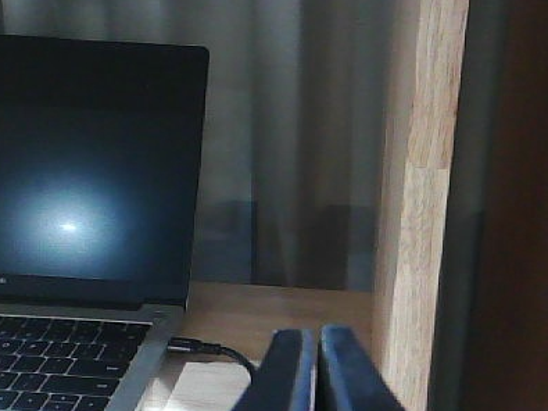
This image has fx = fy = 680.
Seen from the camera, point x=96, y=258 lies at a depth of 56 centimetres.
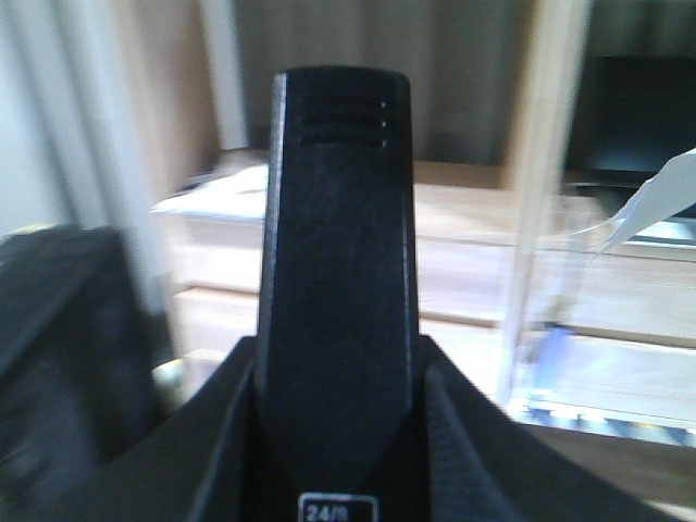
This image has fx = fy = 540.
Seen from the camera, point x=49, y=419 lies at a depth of 88 centimetres.
